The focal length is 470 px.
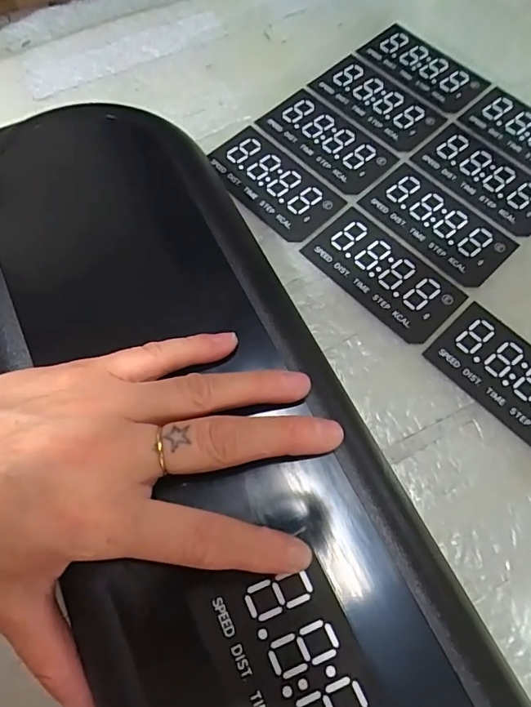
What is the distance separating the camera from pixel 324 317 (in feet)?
0.882

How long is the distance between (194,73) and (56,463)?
31.5 cm

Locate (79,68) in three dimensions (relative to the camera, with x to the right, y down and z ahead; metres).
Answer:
(-0.140, -0.215, 0.352)

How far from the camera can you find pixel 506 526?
228mm

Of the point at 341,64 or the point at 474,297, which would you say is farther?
the point at 341,64

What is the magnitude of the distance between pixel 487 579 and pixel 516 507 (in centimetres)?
3.8

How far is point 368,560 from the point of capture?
0.174 meters

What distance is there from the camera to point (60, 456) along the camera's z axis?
6.28 inches

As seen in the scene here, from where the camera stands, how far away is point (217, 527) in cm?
15.9

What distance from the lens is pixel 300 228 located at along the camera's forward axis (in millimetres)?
294

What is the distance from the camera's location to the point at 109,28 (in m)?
0.361

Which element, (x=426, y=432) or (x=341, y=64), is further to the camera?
(x=341, y=64)

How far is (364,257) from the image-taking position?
287mm

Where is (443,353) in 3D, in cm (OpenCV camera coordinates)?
(9.9, 0.0, 26.0)

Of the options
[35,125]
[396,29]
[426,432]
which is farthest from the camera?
[396,29]

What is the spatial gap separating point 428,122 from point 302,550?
0.992 ft

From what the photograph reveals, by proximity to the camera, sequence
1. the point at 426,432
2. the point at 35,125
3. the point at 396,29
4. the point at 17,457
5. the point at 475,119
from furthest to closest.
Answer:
the point at 396,29 > the point at 475,119 > the point at 35,125 > the point at 426,432 > the point at 17,457

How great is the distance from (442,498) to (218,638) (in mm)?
127

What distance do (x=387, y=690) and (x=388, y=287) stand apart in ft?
0.647

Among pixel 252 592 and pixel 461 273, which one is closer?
pixel 252 592

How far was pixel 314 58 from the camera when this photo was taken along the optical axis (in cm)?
35.2

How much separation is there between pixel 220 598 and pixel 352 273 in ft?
0.625

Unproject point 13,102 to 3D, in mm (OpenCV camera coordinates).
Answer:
(-179, -178, 332)
